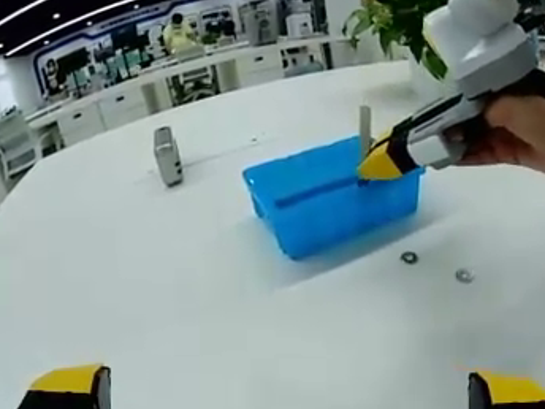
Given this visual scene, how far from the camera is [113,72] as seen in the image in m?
4.69

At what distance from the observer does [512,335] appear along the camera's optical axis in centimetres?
18.4

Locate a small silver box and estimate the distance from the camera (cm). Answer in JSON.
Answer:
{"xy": [167, 156], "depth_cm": 48.3}

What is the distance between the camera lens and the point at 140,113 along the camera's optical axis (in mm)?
2469

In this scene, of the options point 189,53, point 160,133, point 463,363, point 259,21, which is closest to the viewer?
point 463,363

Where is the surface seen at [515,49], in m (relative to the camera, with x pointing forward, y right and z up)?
(0.152, 0.150, 0.099)

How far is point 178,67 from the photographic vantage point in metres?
2.69

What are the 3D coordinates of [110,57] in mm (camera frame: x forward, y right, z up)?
(4615, -2680, 2381)

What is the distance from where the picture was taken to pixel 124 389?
0.21m

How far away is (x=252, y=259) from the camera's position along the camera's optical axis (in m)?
0.32

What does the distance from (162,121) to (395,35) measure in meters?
0.68

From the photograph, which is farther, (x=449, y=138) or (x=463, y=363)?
(x=449, y=138)

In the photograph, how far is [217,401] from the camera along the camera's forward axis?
19.8cm

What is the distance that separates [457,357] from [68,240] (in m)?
0.50

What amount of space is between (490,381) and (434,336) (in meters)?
0.14

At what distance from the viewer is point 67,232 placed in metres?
0.46

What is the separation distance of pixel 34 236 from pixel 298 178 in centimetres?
45.7

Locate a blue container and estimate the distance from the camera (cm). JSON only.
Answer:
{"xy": [335, 198], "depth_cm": 29.0}

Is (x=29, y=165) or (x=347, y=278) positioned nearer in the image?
(x=347, y=278)
